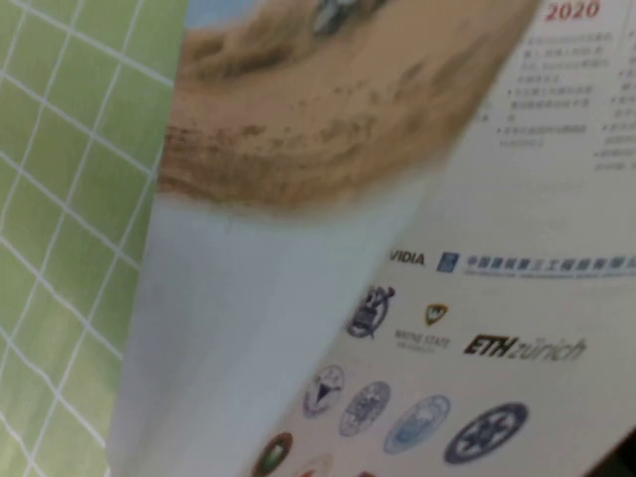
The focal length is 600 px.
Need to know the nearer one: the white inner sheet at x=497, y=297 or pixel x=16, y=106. The white inner sheet at x=497, y=297.
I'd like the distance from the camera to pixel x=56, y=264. 30.4 cm.
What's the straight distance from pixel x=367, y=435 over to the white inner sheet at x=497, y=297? 6.3 cm.
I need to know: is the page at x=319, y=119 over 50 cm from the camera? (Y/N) N.
